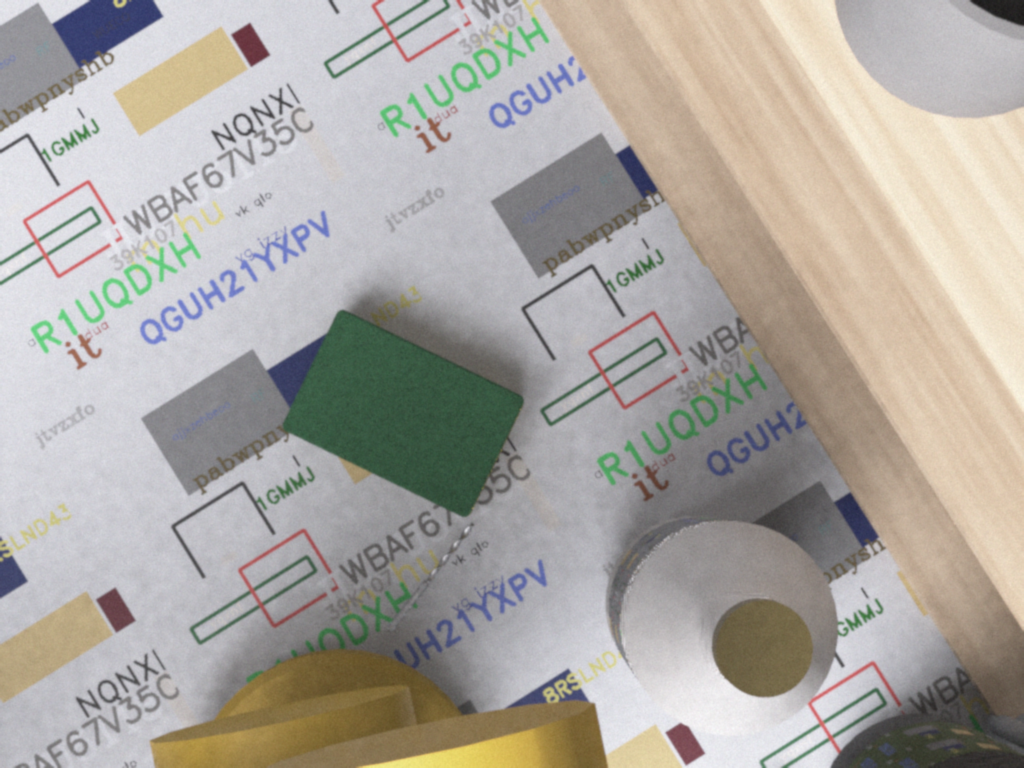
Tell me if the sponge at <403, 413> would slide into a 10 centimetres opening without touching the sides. Yes.
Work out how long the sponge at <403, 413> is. I'd guess 8.7 centimetres.
